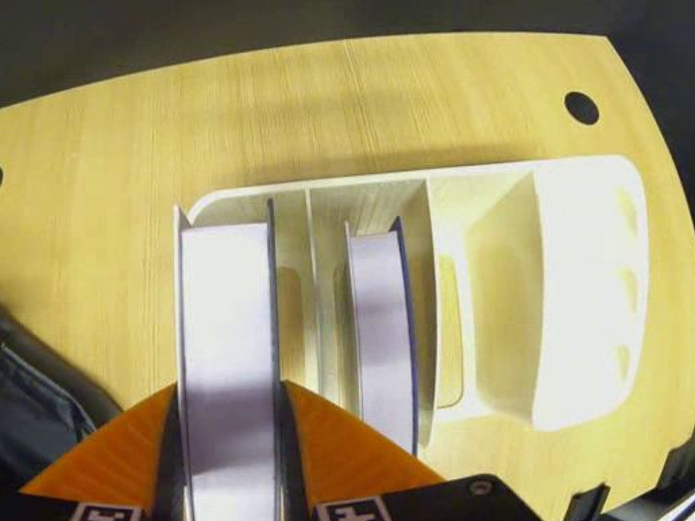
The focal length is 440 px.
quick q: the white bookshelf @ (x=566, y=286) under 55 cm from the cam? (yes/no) Yes.
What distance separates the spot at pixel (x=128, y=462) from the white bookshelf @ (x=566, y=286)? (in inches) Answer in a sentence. The estimated distance from the white bookshelf @ (x=566, y=286) to the spot at pixel (x=128, y=462) is 11.7 in.
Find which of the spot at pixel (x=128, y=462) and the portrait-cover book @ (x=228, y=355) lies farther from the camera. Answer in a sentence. Of the spot at pixel (x=128, y=462) and the portrait-cover book @ (x=228, y=355), the more remote from the camera is the portrait-cover book @ (x=228, y=355).
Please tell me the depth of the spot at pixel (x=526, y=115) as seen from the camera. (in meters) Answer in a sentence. Relative to the camera, the spot at pixel (x=526, y=115) sits at a depth of 0.501 m.
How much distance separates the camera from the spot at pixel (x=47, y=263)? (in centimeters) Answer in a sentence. From where the picture was taken, the spot at pixel (x=47, y=263) is about 45.2 cm away.
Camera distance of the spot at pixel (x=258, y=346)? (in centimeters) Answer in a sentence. The spot at pixel (x=258, y=346) is at a depth of 13.8 cm.
